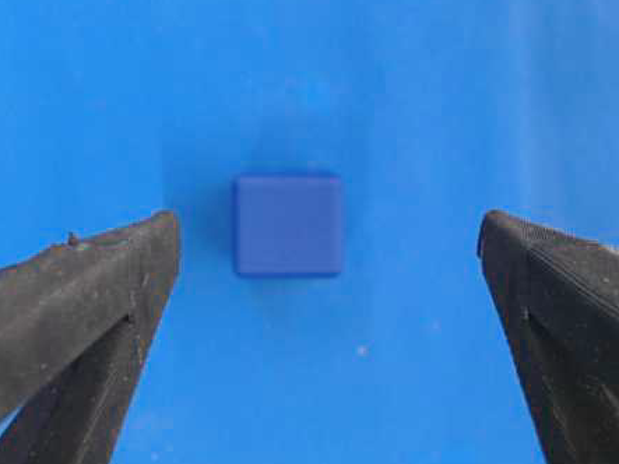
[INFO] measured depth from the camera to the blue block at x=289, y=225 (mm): 307
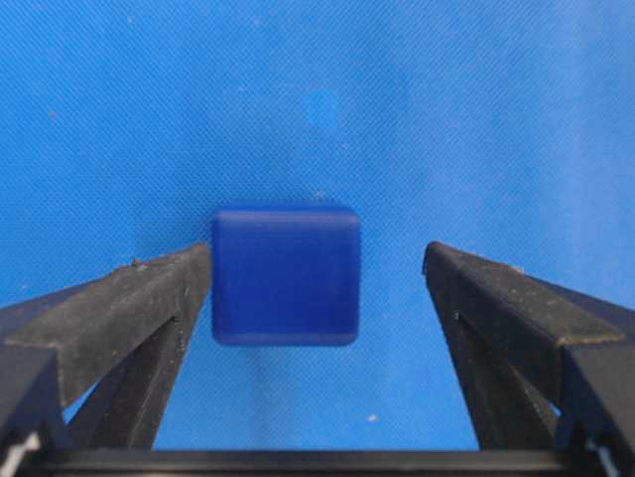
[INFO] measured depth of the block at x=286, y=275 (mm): 165
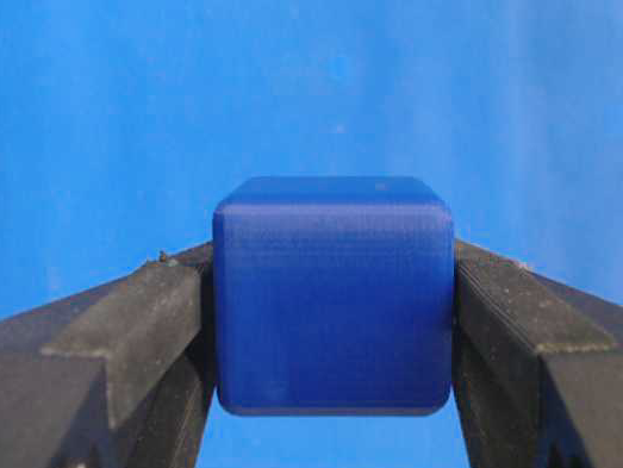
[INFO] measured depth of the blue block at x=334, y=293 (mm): 122
